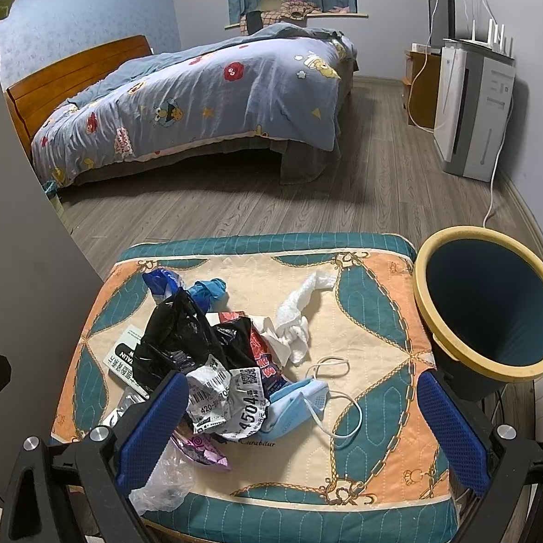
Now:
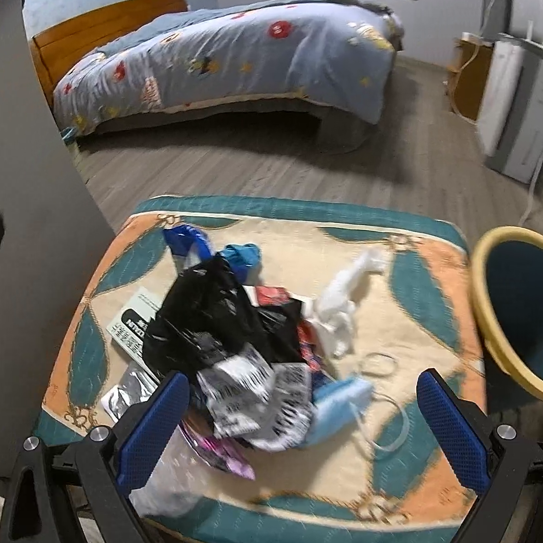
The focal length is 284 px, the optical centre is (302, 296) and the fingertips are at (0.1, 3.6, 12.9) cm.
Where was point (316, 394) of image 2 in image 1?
[275, 394]
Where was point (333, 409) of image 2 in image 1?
[291, 406]
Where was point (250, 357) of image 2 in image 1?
[212, 365]
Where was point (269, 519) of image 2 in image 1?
[250, 508]
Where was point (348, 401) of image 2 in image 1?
[303, 399]
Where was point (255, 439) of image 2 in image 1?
[225, 433]
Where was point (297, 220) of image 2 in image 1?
[256, 253]
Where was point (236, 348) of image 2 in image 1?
[203, 360]
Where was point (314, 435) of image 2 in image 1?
[276, 429]
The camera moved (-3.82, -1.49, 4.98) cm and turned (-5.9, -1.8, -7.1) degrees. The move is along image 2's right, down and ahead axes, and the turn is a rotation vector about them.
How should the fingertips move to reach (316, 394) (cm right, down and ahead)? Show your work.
Match in image 1: (275, 394)
Lens distortion: too large to triangulate
Depth by eye ≈ 21.8 cm
Right of the camera ≈ 1.1 cm
Down from the camera ≈ 7.9 cm
Offset = (right, down, depth) - fingertips = (1.1, 7.9, 21.8) - (0.1, 3.6, 12.9) = (1.0, 4.3, 8.9) cm
If I closed now, would that point be between the fingertips? no
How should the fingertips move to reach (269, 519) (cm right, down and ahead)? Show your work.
Match in image 1: (250, 508)
Lens distortion: too large to triangulate
Depth by eye ≈ 18.3 cm
Right of the camera ≈ -2.8 cm
Down from the camera ≈ 18.8 cm
Offset = (right, down, depth) - fingertips = (-2.8, 18.8, 18.3) - (0.1, 3.6, 12.9) = (-2.9, 15.2, 5.4) cm
If I closed now, would that point be between the fingertips? no
